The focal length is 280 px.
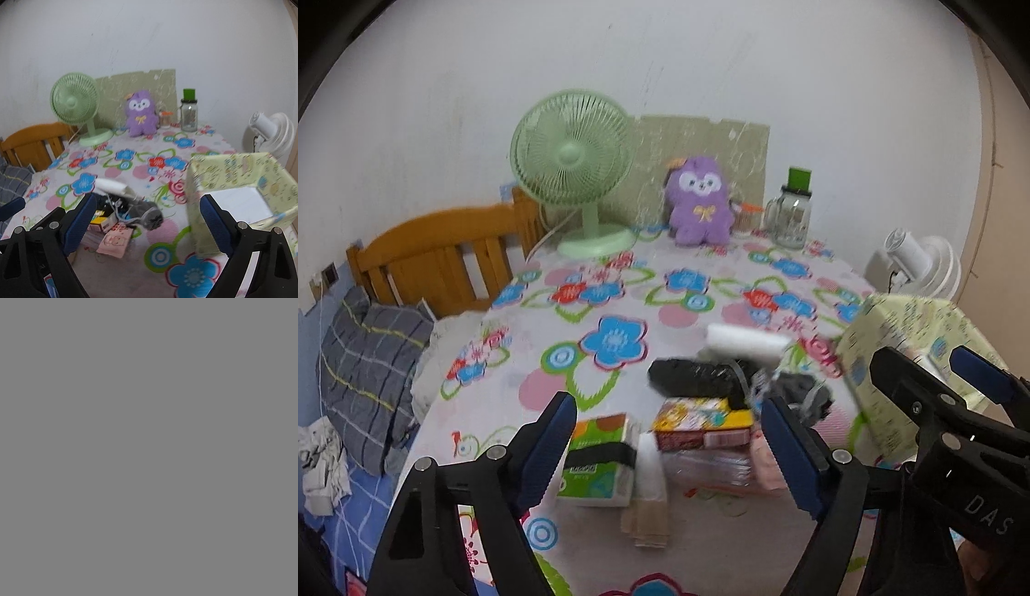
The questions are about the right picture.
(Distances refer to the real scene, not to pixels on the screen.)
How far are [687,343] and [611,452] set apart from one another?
0.176 meters

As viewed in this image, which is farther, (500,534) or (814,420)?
(814,420)

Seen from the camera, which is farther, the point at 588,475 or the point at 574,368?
the point at 574,368

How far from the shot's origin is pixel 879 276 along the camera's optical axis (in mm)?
796

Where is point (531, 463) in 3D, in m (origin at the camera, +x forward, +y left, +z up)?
(0.070, 0.041, -0.043)

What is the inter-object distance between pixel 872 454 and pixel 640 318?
1.053 feet

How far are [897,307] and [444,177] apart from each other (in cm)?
100.2

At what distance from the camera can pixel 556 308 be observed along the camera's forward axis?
0.388 metres

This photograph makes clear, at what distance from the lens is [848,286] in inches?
18.00

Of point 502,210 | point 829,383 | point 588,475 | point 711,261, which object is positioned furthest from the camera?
point 502,210

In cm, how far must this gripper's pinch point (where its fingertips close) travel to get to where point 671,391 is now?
12.4

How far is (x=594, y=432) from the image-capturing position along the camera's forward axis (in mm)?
200

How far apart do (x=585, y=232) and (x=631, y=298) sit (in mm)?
244

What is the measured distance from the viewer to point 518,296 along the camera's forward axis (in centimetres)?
41.9

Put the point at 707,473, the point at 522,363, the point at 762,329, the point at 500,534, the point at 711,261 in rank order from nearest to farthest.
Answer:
1. the point at 500,534
2. the point at 707,473
3. the point at 522,363
4. the point at 762,329
5. the point at 711,261

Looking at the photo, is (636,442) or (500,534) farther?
(636,442)

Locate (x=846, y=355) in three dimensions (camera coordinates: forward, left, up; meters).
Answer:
(0.275, -0.205, -0.040)

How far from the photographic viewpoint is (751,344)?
0.219 m

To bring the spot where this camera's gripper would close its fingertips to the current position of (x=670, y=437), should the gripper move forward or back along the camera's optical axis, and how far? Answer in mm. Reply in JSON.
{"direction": "forward", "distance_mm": 65}

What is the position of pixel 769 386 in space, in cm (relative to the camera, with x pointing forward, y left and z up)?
(24.5, -9.6, -6.1)

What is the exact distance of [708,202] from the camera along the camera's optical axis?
54.4 centimetres

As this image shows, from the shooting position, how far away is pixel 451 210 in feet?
1.854

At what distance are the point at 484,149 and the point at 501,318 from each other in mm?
504

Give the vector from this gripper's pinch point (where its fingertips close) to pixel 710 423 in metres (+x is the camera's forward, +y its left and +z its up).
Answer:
(0.062, -0.031, -0.039)

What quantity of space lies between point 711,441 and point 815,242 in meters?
0.641

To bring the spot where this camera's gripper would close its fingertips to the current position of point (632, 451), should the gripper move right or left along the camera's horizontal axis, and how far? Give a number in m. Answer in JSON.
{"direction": "left", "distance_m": 0.025}

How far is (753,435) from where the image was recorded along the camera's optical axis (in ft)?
0.674
